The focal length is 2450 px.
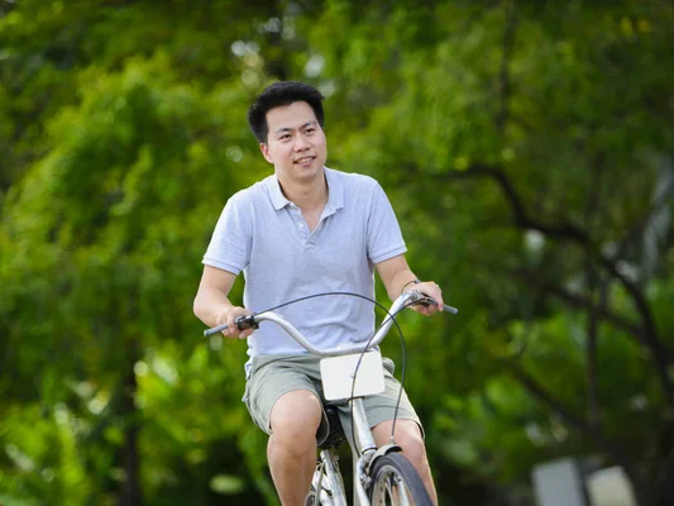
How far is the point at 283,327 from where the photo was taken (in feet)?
23.4

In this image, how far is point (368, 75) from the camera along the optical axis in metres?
23.3

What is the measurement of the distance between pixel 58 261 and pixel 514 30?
216 inches

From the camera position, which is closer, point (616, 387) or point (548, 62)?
point (548, 62)

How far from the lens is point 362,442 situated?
23.9 ft

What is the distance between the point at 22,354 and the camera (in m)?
20.3

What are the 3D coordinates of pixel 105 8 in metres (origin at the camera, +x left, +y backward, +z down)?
(2.06, -21.76, -2.18)

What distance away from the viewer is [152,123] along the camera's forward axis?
19965mm

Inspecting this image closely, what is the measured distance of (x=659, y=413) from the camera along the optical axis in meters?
36.3

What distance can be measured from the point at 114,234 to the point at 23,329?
1233mm

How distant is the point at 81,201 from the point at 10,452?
15.5 meters

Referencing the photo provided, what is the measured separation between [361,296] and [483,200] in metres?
18.2

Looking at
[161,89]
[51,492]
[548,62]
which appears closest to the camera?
[161,89]

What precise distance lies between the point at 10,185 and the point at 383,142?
4.48 m

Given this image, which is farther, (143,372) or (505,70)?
(143,372)

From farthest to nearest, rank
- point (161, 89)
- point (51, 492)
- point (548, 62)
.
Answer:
point (51, 492), point (548, 62), point (161, 89)

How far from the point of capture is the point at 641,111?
22.0 meters

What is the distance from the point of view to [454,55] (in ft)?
75.3

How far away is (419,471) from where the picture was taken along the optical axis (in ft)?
23.7

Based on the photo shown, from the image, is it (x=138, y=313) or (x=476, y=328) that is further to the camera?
(x=476, y=328)

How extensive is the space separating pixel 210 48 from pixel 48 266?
130 inches

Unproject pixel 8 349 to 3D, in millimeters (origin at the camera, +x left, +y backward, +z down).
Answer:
(2749, -20462, 809)

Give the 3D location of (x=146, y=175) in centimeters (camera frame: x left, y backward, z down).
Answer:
(159, -2042, -65)
